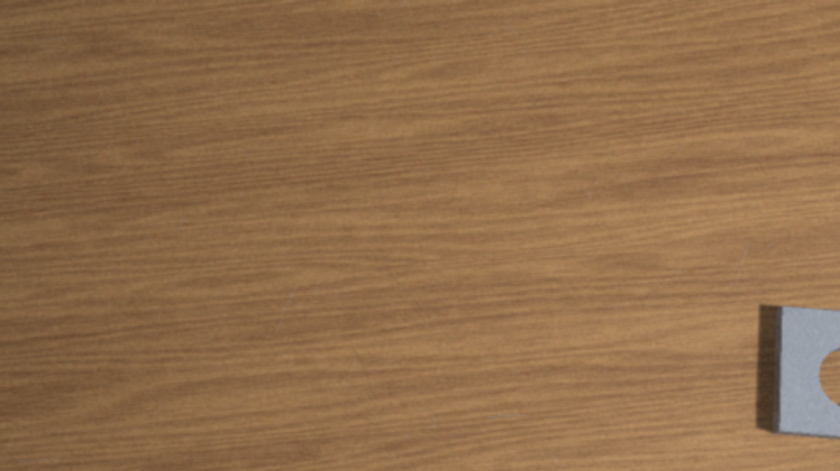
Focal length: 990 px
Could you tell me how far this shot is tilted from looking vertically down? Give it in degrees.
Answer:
19 deg
